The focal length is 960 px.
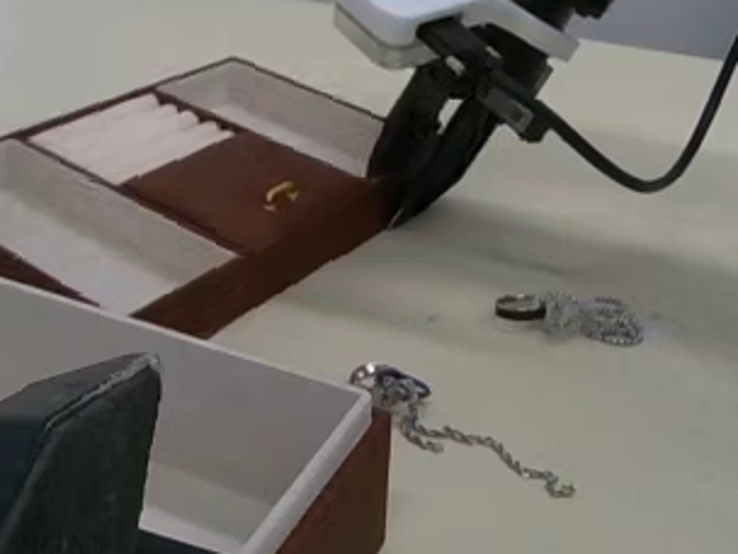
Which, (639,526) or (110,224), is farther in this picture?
(110,224)

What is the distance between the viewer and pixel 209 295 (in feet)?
1.233

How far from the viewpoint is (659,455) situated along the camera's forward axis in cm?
33.0

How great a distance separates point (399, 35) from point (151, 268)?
0.487 ft

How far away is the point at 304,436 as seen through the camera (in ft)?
0.894

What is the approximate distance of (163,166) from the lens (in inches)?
18.03

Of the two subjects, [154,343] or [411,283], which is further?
[411,283]

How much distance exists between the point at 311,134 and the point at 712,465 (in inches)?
11.30

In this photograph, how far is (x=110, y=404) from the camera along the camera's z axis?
8.6 centimetres

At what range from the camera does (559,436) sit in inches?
13.32

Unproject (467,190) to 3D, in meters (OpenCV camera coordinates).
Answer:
(0.053, -0.045, 0.505)

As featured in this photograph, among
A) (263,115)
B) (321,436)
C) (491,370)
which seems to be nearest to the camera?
(321,436)

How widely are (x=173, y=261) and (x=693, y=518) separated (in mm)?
233

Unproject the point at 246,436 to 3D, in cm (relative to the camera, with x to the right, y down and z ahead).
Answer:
(-3.5, 4.7, 28.3)

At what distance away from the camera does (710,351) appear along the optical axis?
0.382 meters

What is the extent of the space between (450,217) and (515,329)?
10.2 cm

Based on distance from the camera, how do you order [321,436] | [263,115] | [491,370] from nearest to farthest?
[321,436]
[491,370]
[263,115]

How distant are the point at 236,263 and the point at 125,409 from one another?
11.70 inches

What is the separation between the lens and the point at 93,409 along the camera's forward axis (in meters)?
0.082

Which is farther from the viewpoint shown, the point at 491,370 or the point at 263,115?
the point at 263,115

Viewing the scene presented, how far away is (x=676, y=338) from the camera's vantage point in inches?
15.38

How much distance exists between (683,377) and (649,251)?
0.327 feet

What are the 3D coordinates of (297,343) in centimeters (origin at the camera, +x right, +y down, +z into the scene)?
(-2.8, 2.7, 38.9)
